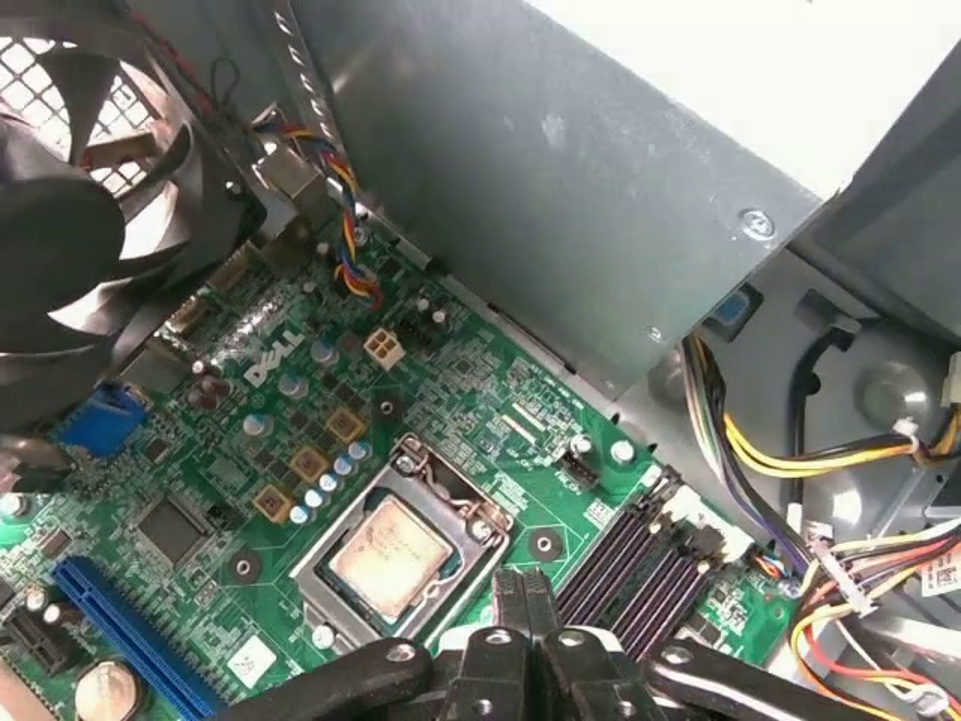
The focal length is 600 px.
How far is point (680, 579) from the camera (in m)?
0.206
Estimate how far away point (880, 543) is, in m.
0.180
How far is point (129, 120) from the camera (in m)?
0.165
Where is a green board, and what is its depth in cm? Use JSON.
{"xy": [472, 394], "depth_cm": 22.6}
